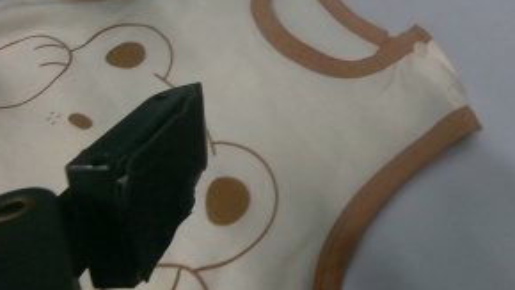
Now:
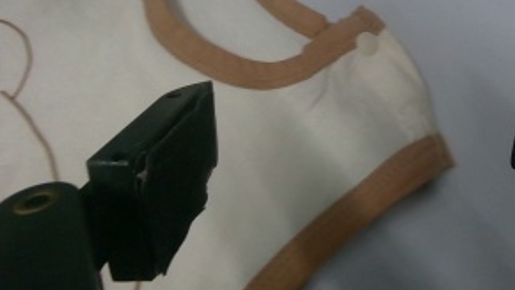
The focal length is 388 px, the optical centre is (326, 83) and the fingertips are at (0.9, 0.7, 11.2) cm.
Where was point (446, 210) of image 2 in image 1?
[476, 157]
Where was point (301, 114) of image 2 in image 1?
[376, 94]
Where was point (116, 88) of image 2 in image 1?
[241, 74]
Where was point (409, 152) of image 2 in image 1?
[452, 116]
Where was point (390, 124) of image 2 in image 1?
[441, 98]
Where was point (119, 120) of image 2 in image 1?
[246, 96]
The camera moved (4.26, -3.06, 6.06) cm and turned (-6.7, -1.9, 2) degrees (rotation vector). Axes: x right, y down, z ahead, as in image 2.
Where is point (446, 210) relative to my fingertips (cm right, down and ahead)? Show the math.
Match in image 1: (476, 157)
Lens distortion: small
Corrected for the turn = (476, 157) rotated by (6.7, 1.9, -2) degrees = (490, 106)
Parallax in y = 106 - 210 = -104 px
Pixels from centre = 106 - 83 = 23 px
Depth = (focal length * move down - pixels from centre * move ahead) / parallax = (388 * (-3.06) - 23 * 6.06) / (-104) = (-1187.28 - 139.38) / (-104) = -1326.66 / (-104) = 12.8 cm
Right of the camera = (x - centre x) * depth / focal length = (446 - 326) * 12.8 / 388 = 4.0 cm
Down from the camera = (y - centre y) * depth / focal length = (210 - 83) * 12.8 / 388 = 4.2 cm
From the fingertips = (right, down, depth) - fingertips = (4.0, 4.2, 12.8) - (0.9, 0.7, 11.2) = (3.1, 3.5, 1.6) cm
Between the fingers? no
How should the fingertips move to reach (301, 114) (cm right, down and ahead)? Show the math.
Match in image 1: (376, 94)
Lens distortion: small
Corrected for the turn = (376, 94) rotated by (6.7, 1.9, -2) degrees = (389, 46)
Parallax in x = 389 - 301 = 88 px
Pixels from centre = 389 - 326 = 63 px
Depth = (focal length * move right - pixels from centre * move ahead) / parallax = (388 * 4.26 - 63 * 6.06) / 88 = (1652.88 - 381.78) / 88 = 1271.1 / 88 = 14.4 cm
Right of the camera = (x - centre x) * depth / focal length = (301 - 326) * 14.4 / 388 = -0.9 cm
Down from the camera = (y - centre y) * depth / focal length = (114 - 83) * 14.4 / 388 = 1.2 cm
From the fingertips = (right, down, depth) - fingertips = (-0.9, 1.2, 14.4) - (0.9, 0.7, 11.2) = (-1.8, 0.5, 3.2) cm
Between the fingers? no
